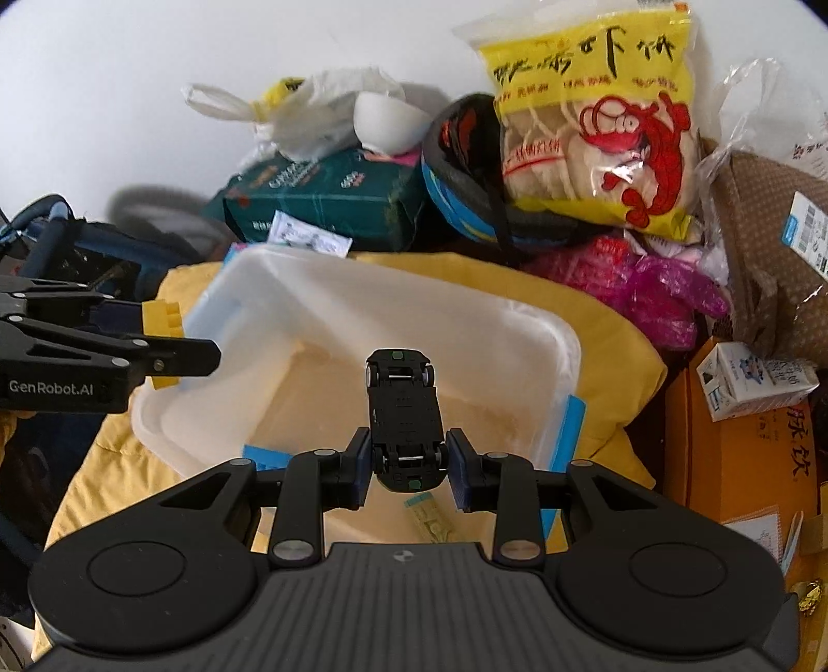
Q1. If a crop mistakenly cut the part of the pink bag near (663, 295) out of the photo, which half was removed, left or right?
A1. right

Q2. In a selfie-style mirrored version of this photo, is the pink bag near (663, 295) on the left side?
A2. yes

